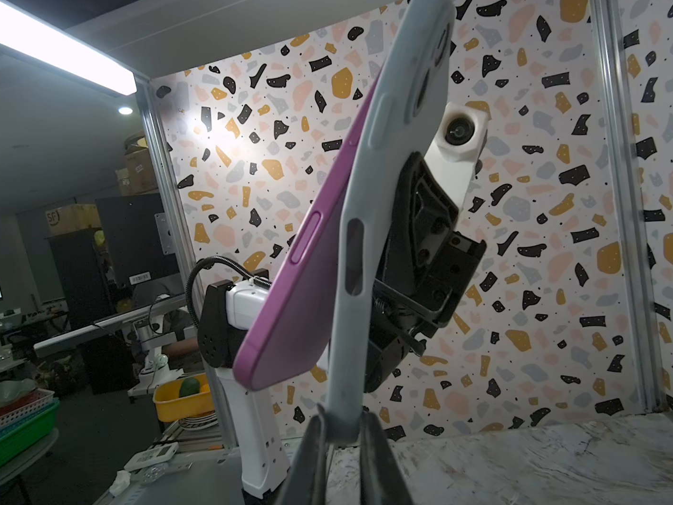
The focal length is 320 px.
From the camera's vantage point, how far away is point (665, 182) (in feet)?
1.900

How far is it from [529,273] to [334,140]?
1.785ft

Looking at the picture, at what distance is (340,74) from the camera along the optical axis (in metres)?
0.761

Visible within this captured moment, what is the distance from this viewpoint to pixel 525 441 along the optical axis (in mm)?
664

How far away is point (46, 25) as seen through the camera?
54.9 cm

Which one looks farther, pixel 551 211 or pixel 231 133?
pixel 231 133

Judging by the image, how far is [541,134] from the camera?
0.693 m

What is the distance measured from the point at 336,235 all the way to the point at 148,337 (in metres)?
0.987

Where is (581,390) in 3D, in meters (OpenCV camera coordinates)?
(0.570, 0.300, 0.732)

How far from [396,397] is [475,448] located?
20.2 cm

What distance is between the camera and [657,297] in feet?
2.118

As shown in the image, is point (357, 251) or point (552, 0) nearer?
point (357, 251)

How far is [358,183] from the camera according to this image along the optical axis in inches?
4.17

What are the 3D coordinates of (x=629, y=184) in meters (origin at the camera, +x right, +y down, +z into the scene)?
(0.608, -0.133, 0.644)

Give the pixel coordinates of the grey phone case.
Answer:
(388, 188)

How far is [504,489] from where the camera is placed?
0.574 metres

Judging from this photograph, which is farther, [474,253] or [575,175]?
[575,175]

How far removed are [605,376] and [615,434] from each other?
0.134m
